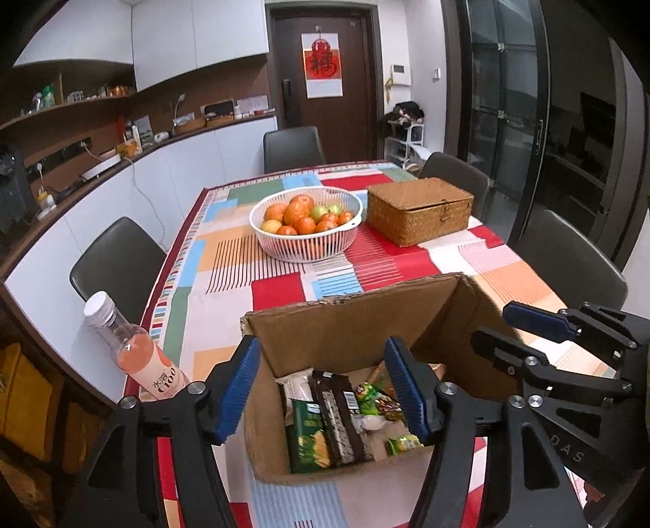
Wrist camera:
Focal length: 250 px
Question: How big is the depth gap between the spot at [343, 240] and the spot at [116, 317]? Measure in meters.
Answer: 0.301

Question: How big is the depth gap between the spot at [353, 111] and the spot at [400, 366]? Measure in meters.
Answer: 1.888

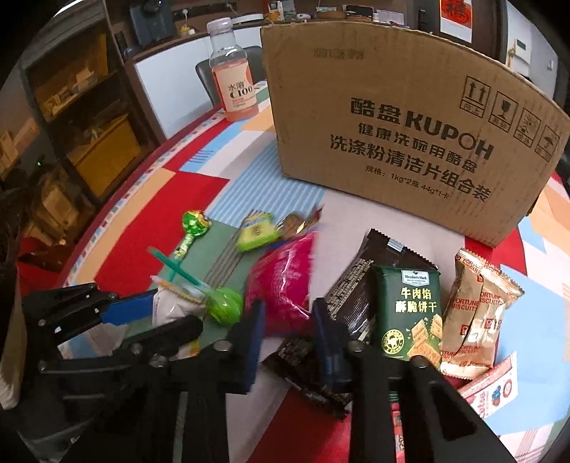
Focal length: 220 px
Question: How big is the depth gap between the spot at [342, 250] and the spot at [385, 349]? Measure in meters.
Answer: 0.066

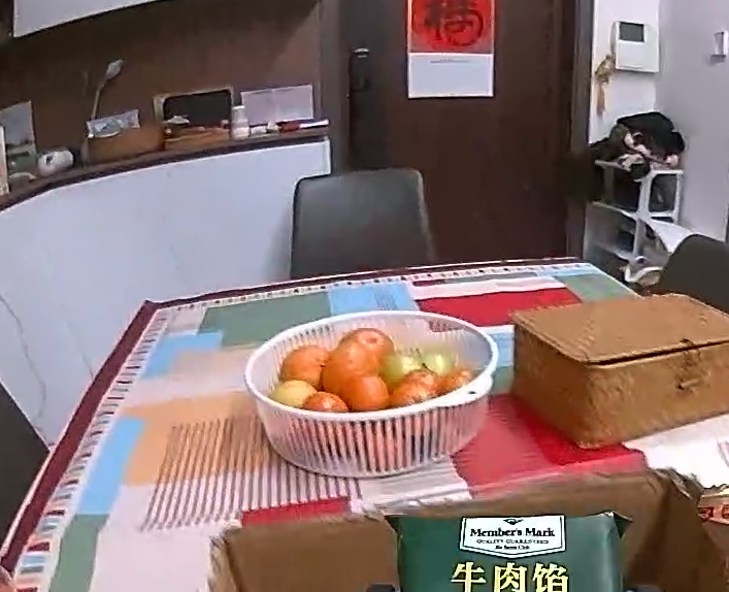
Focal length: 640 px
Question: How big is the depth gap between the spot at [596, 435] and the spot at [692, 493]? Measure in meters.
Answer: 0.296

